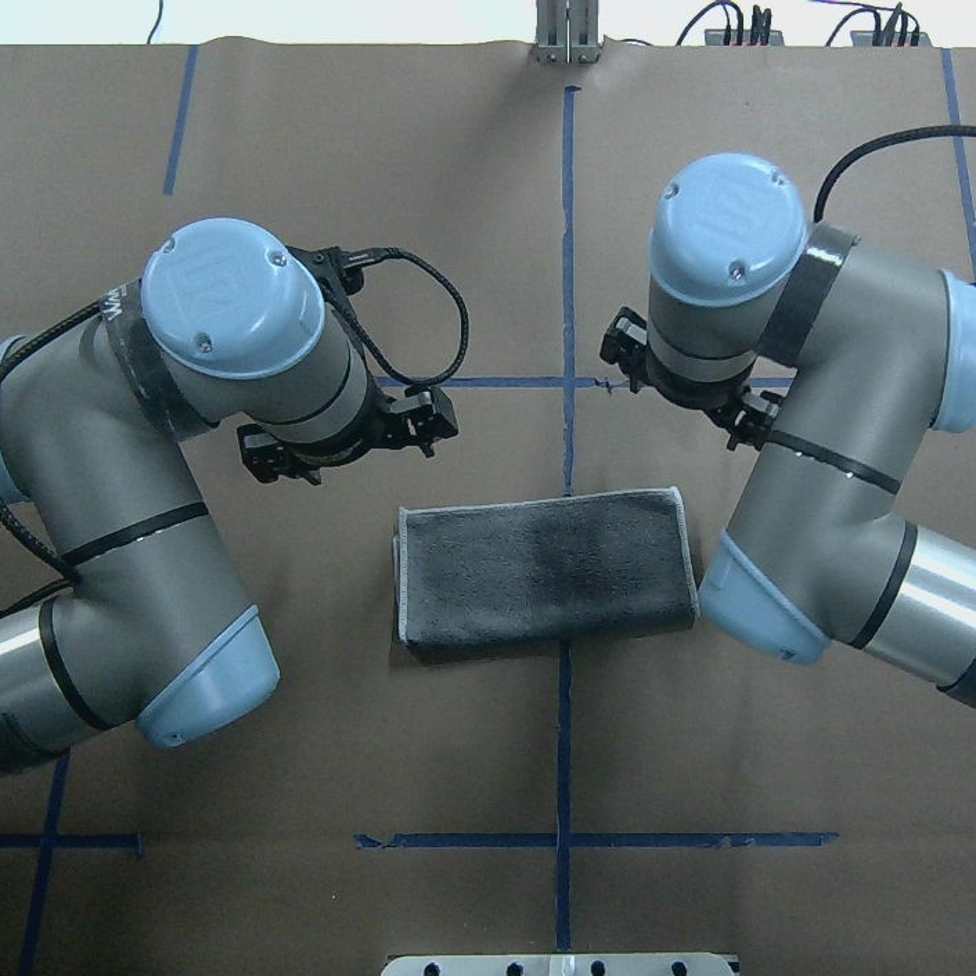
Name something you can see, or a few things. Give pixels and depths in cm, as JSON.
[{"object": "aluminium frame post", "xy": [566, 31], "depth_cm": 99.0}]
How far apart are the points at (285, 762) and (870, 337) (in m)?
0.560
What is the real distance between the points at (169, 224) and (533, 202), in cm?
35.8
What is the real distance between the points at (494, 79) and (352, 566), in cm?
54.8
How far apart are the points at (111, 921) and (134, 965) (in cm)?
3.9
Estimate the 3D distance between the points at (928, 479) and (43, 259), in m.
0.863
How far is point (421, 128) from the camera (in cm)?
99.6
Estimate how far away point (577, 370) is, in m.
0.899
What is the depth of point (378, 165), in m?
0.982
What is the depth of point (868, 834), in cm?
75.9
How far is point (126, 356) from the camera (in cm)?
47.1
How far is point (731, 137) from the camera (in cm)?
99.8
